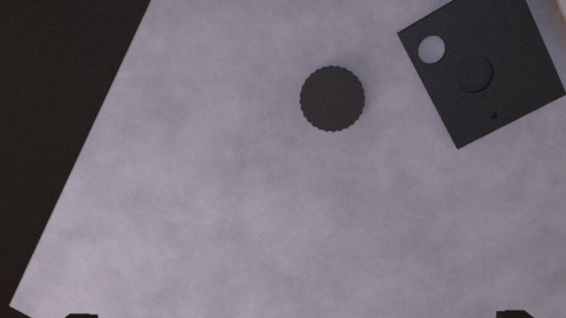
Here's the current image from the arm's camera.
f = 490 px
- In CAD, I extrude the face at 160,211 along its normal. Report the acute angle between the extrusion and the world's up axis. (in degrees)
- Approximately 0 degrees
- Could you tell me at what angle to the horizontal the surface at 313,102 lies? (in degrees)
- Approximately 0 degrees
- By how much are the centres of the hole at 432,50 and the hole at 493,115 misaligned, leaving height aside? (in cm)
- Approximately 8.3 cm
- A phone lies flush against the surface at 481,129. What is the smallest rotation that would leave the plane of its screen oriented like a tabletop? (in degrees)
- Approximately 0 degrees
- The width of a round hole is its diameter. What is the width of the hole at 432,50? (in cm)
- Approximately 2.4 cm
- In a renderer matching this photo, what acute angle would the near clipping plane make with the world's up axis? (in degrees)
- Approximately 71 degrees
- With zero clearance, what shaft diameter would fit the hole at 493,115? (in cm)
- Approximately 0.7 cm
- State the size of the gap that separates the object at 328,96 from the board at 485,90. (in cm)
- Approximately 4.8 cm
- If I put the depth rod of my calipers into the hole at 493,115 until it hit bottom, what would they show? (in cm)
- Approximately 0.6 cm
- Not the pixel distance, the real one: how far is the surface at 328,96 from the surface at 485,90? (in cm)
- Approximately 14.0 cm
